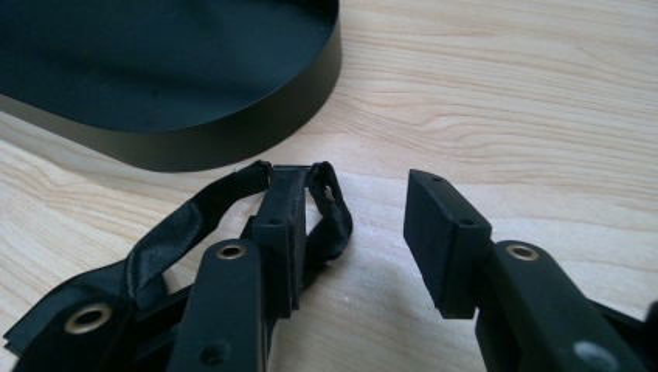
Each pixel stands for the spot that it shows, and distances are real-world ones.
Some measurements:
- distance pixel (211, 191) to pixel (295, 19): 6in
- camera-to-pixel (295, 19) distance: 8in
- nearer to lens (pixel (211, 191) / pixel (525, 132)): pixel (211, 191)
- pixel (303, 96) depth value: 6in
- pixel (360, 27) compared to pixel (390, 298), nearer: pixel (390, 298)
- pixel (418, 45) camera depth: 8in
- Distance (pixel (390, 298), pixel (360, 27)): 6in
